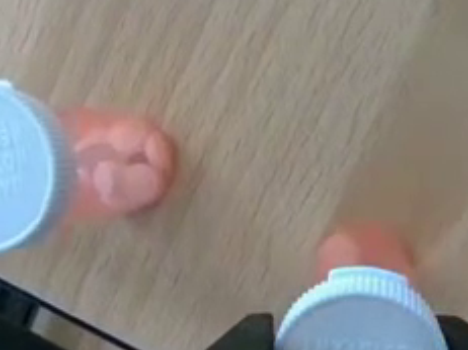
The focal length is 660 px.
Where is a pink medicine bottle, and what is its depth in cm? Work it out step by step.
Position in the image: (13, 166)
Endpoints: (15, 88), (54, 225)
Apparent span = √((54 - 15)² + (225 - 88)²) = 142 px
Physical span ≈ 2.1 cm
Distance from the camera = focal length × physical span / apparent span = 660 × 2.1 / 142 = 9.8 cm
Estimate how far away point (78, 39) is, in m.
0.156
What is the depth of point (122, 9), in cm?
15.4
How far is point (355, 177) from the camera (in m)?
0.151
